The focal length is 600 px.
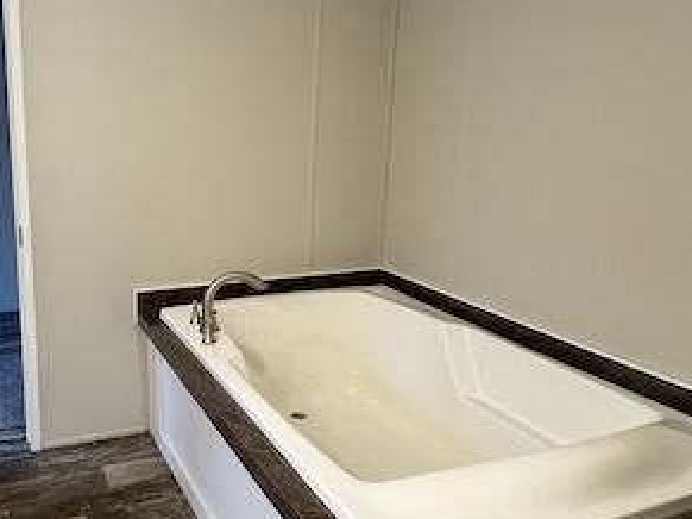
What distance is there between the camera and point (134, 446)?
7.38 ft

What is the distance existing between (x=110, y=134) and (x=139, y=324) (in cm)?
73

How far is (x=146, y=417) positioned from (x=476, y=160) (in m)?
1.59

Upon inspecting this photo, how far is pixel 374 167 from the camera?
8.57ft

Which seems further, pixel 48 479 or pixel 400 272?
pixel 400 272

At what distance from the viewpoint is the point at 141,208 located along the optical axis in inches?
83.4

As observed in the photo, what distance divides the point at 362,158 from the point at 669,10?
116 centimetres

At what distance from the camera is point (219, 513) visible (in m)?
1.74

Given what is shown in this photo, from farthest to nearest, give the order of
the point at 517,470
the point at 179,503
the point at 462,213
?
1. the point at 462,213
2. the point at 179,503
3. the point at 517,470

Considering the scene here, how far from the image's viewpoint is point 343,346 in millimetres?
2447

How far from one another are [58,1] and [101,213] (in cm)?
73

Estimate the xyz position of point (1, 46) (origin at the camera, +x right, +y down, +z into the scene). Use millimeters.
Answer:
(-2011, -1248, 3117)

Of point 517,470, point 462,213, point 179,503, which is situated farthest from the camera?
point 462,213

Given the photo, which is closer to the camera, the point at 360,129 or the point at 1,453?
the point at 1,453

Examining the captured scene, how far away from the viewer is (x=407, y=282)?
103 inches

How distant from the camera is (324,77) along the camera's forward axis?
2.39 meters

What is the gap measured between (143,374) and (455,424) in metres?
1.15

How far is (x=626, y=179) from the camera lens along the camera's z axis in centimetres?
181

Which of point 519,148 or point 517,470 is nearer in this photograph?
point 517,470

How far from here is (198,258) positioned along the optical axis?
7.53 feet

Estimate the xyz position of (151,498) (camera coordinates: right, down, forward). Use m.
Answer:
(-0.67, 0.81, 1.97)

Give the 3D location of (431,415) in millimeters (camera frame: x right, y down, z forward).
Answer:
(260, 535, 2234)

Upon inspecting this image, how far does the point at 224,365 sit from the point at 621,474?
97 cm
